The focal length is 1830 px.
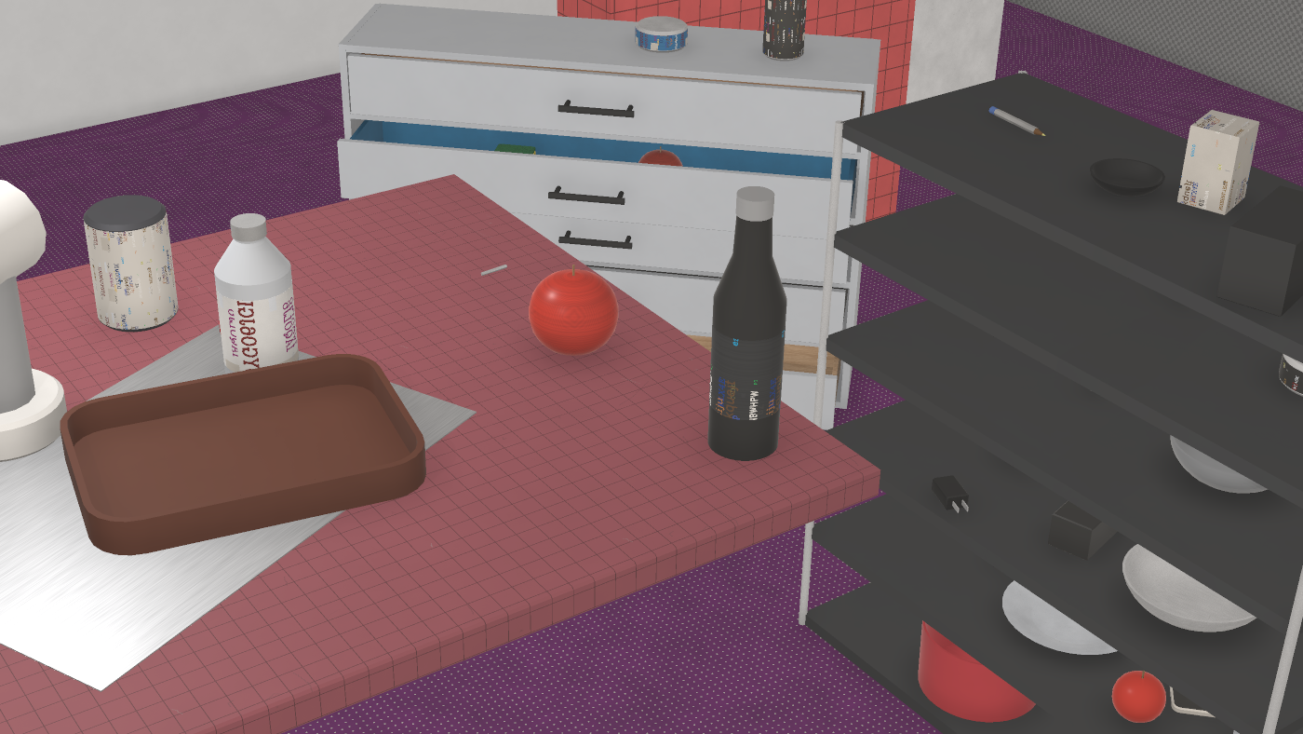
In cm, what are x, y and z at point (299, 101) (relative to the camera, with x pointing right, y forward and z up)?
(-83.1, 431.5, 62.4)

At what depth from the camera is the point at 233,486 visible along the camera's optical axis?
1479mm

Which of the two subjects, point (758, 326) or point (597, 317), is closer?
point (758, 326)

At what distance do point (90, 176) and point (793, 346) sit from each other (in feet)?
5.421

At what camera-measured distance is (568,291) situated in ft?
5.391

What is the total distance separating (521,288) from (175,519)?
0.506 m

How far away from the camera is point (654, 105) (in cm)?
290.8

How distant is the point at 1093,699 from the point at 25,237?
4.533ft

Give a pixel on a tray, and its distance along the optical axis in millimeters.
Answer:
(239, 453), 1523 millimeters

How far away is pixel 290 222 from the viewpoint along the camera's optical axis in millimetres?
1923

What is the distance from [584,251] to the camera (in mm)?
3056

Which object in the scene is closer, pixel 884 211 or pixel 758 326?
pixel 758 326

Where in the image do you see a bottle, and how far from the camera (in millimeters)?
(255, 299), 1574 millimeters

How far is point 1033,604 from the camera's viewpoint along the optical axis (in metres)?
2.380

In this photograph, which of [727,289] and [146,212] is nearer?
[727,289]

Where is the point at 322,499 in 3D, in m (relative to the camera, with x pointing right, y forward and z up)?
(-0.260, 1.445, -0.105)

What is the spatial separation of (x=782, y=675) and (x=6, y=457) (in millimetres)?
1281

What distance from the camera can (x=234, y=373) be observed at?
158.1 cm

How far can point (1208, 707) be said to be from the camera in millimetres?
2002
